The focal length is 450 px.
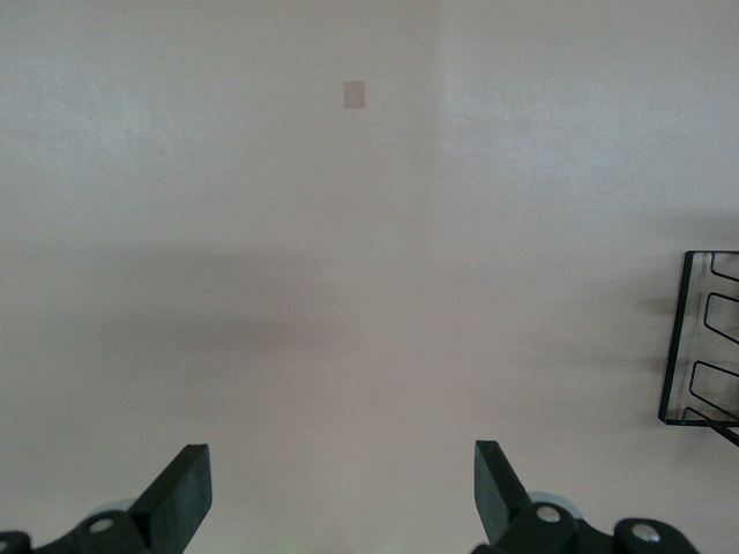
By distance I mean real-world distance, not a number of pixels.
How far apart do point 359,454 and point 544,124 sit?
0.47 m

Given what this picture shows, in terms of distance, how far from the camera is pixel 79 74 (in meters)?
0.51

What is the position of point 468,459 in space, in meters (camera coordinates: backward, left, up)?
(-0.597, -0.127, -0.238)

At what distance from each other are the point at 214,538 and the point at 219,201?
1.545ft

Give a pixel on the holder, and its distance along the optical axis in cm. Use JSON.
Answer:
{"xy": [699, 335], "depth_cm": 55.6}

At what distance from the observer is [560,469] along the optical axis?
1.957 feet

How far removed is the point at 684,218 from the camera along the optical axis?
20.83 inches

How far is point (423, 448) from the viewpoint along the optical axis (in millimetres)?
594

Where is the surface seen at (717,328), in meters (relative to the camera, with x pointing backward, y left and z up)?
(-0.553, -0.430, -0.058)

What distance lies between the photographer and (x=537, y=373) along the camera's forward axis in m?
0.57

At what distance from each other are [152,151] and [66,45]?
0.15 meters

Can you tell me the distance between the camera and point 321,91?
508 mm

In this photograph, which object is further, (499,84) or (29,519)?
(29,519)

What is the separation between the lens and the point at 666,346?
22.07 inches

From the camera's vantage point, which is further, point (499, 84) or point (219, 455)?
point (219, 455)

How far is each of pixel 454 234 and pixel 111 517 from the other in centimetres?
47.5

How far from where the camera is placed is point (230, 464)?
60.4 centimetres

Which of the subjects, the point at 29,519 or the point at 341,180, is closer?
the point at 341,180
